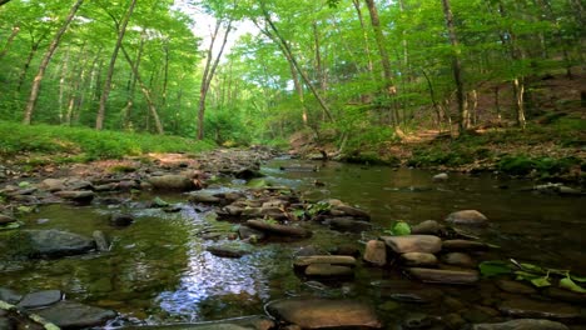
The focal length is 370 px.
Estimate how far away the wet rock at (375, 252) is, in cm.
324.5
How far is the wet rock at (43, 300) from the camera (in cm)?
232.8
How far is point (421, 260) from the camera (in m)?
3.072
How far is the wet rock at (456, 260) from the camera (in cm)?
318.0
